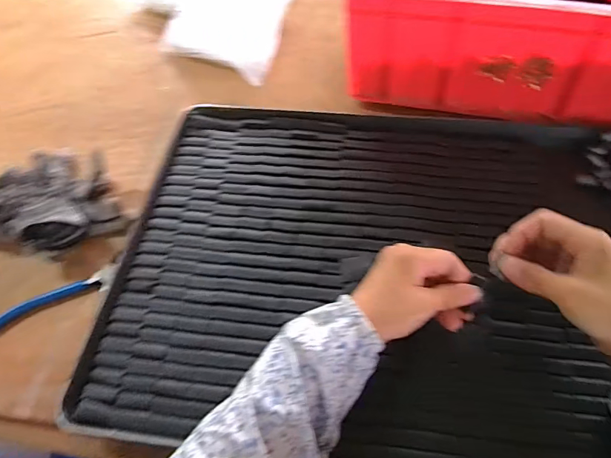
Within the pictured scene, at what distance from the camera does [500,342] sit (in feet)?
1.267

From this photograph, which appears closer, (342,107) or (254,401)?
(254,401)

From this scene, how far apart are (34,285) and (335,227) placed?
33.5cm

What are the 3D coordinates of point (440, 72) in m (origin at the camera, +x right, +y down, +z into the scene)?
(0.158, -0.181, 0.518)

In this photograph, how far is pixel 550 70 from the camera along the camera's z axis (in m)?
0.484

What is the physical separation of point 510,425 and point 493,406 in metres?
0.020

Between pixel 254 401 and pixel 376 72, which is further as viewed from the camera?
pixel 376 72

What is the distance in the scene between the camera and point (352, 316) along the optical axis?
0.333 meters

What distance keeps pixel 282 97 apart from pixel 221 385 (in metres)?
0.404

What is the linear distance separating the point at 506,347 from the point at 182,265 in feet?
1.073

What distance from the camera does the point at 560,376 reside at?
1.195 ft

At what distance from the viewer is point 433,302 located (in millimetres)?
356

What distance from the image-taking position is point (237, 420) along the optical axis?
0.318 m

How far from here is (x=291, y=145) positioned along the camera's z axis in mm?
546

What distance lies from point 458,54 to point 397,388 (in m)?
0.363

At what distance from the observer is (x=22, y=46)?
751 millimetres

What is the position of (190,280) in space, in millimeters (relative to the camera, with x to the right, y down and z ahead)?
(-116, 54, 457)

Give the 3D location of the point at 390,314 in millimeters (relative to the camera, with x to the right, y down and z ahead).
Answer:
(68, 69, 345)

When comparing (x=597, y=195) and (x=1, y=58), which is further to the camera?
(x=1, y=58)

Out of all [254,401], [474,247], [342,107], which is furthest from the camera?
[342,107]

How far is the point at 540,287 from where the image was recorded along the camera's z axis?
1.075ft

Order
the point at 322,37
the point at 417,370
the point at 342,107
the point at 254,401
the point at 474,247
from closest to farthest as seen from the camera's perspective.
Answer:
1. the point at 254,401
2. the point at 417,370
3. the point at 474,247
4. the point at 342,107
5. the point at 322,37
